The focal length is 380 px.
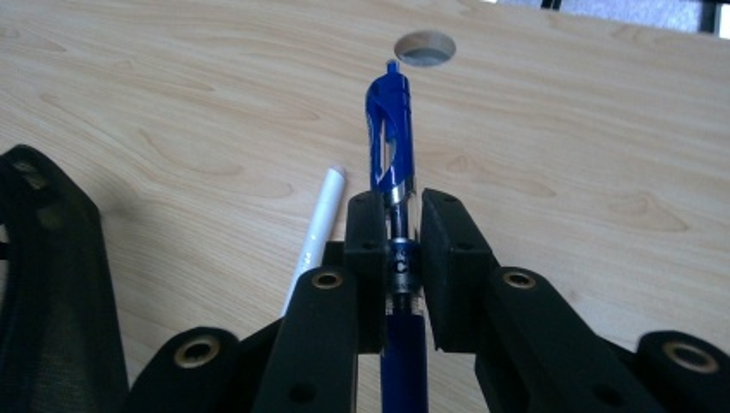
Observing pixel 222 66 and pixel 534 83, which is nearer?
pixel 534 83

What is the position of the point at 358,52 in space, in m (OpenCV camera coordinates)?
(-0.004, -0.127, 0.309)

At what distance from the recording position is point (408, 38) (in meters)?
0.318

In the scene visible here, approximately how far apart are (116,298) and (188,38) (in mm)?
250

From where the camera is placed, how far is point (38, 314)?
0.131 meters

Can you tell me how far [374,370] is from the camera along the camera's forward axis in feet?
0.567

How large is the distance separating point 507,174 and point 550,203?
0.030 m

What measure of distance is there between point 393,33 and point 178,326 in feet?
0.897

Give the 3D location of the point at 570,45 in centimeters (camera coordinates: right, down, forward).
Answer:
(16.1, -12.5, 28.9)

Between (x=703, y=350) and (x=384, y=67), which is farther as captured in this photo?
(x=384, y=67)

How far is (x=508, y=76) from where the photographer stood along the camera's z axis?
10.87 inches

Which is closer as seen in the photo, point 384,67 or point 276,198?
point 276,198

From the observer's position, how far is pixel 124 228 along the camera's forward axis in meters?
0.231

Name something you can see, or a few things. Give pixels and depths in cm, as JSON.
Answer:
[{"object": "blue pen", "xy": [391, 147], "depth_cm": 12.0}, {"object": "white pen", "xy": [317, 228], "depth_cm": 20.5}]

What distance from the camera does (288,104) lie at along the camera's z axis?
281mm

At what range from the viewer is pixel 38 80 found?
32.8 centimetres

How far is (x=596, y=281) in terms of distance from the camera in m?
0.187

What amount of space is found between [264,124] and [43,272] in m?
0.163
